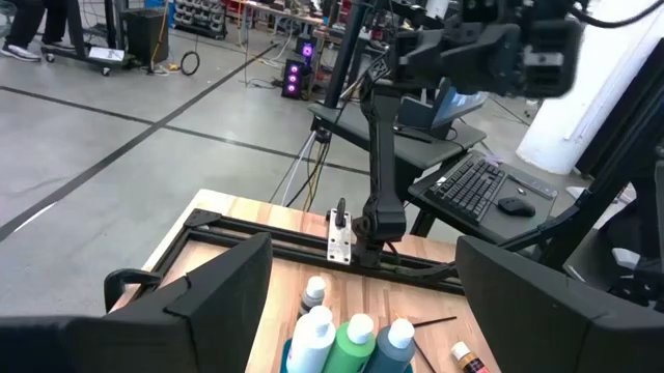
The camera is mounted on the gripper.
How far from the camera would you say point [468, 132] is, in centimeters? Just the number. 129.7
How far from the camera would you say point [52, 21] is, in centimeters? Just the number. 316.8
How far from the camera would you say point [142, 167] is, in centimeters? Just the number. 228.0
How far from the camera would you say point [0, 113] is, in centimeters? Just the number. 240.8
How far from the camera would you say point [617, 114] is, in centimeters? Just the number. 360.7
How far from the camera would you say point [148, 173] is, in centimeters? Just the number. 224.0
